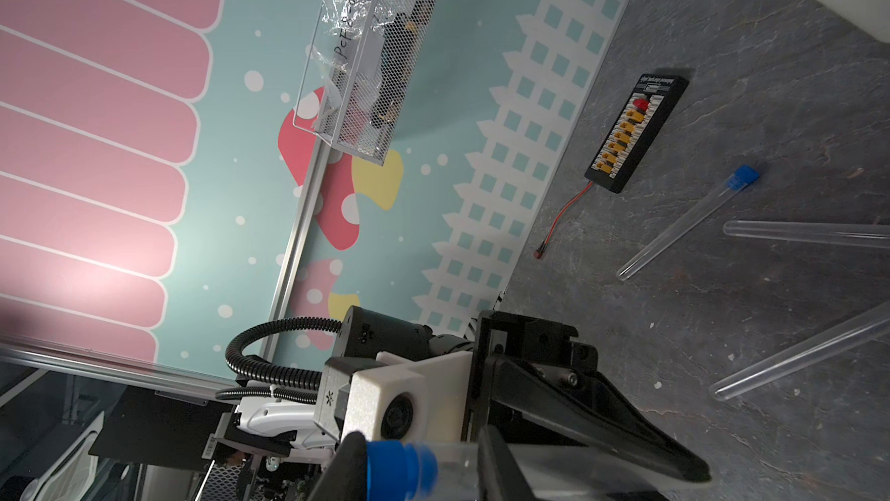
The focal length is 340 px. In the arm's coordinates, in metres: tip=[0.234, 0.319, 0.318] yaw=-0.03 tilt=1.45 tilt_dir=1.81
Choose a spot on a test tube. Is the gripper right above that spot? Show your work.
Test tube: at (745, 174)
Where the gripper would land: (652, 498)
Error right in the picture ≈ 0.065 m
Error up in the picture ≈ 0.254 m
Picture right, in the arm's axes = (cos(yaw), sin(yaw)) = (cos(-0.03), sin(-0.03)) = (1.000, -0.030)
Picture up, in the arm's axes = (-sin(yaw), cos(yaw)) = (0.030, 1.000)
Move = error right × picture right + error up × picture up = 0.065 × (1.000, -0.030) + 0.254 × (0.030, 1.000) = (0.073, 0.252) m
Target = tip + move = (0.234, 0.319) + (0.073, 0.252) = (0.307, 0.571) m
Distance to move = √(0.073² + 0.252²) = 0.262 m
Lined up (within 0.02 m)? 0.262 ≥ 0.02, so no
